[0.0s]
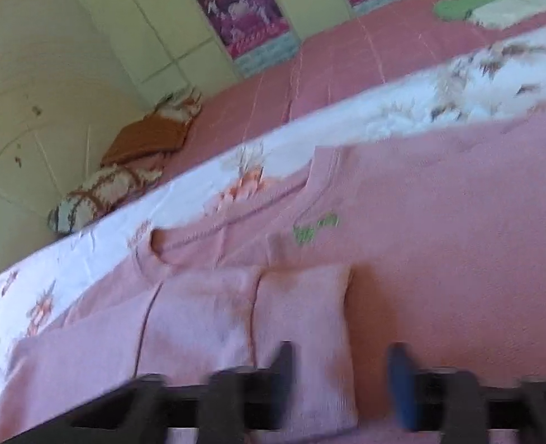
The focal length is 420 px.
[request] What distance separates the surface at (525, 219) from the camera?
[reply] Around 177 mm.
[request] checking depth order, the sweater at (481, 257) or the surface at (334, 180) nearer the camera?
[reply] The sweater at (481, 257).
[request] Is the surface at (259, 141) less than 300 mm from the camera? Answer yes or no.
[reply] No.
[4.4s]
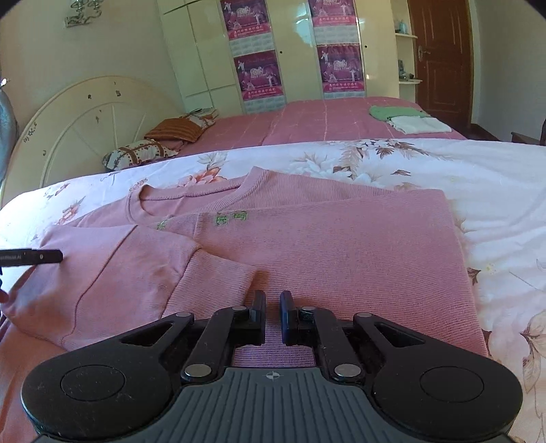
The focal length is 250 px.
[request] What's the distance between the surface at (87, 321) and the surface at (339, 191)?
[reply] Around 266 mm.
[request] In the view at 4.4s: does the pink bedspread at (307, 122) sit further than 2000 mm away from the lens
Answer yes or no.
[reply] No.
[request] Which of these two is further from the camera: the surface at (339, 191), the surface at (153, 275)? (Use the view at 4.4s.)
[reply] The surface at (339, 191).
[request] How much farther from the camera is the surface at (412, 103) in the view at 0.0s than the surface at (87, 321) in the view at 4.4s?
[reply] 154 mm.
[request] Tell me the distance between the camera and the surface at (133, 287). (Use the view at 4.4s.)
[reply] Around 184 mm.
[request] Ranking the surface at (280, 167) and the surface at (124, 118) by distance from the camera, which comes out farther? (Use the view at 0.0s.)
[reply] The surface at (124, 118).
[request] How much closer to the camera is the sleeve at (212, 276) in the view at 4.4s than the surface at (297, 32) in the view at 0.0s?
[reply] 2024 mm.
